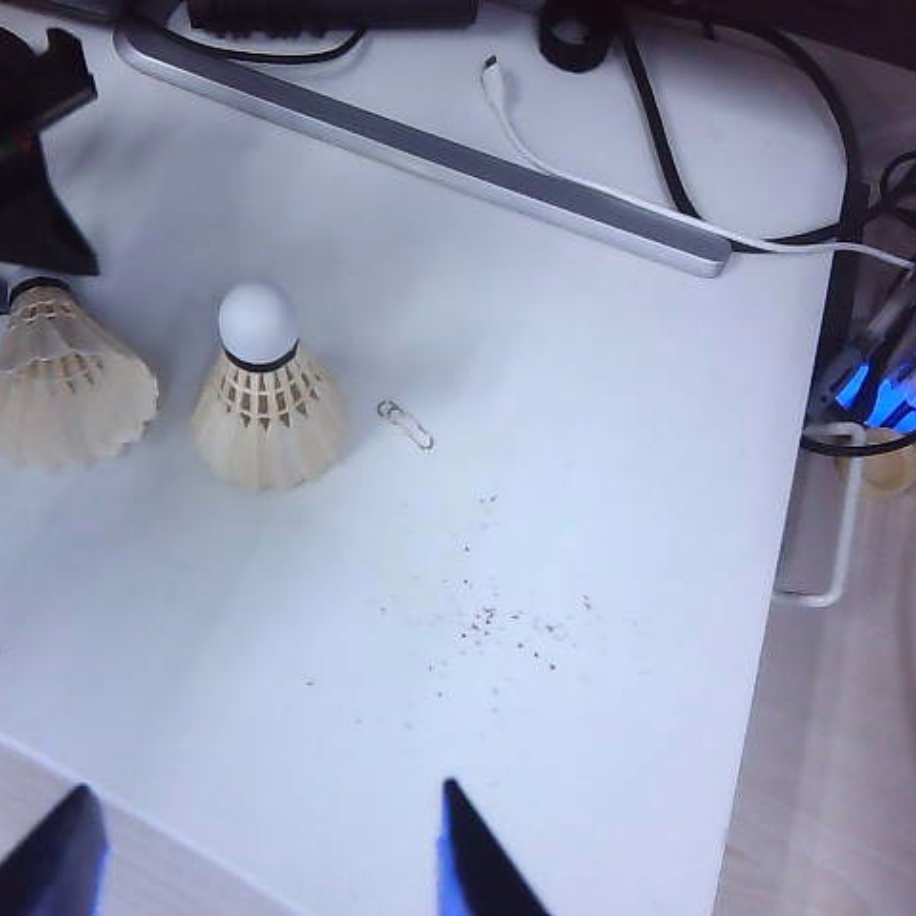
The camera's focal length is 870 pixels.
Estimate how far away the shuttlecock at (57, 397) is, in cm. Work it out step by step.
Actual size ≈ 6.0 cm
Endpoints: (0, 341), (115, 453)
Size in the image = √((115 - 0)² + (453 - 341)²) = 161 px
Depth = focal length × actual size / size in the image = 870 × 6.0 / 161 = 32.4 cm
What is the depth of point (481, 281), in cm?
38.8
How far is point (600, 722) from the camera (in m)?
0.306
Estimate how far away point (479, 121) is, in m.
0.429
